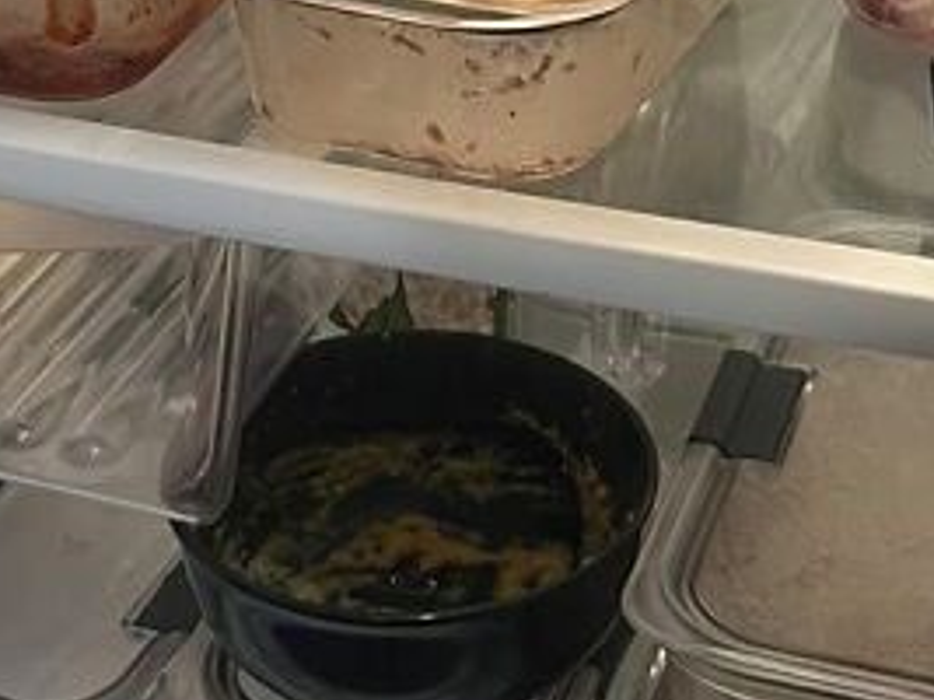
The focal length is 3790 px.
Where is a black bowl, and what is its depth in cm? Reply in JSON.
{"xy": [463, 635], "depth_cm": 94.4}
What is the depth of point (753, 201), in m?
0.875
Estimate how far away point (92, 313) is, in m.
1.056
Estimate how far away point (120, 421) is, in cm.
100.4
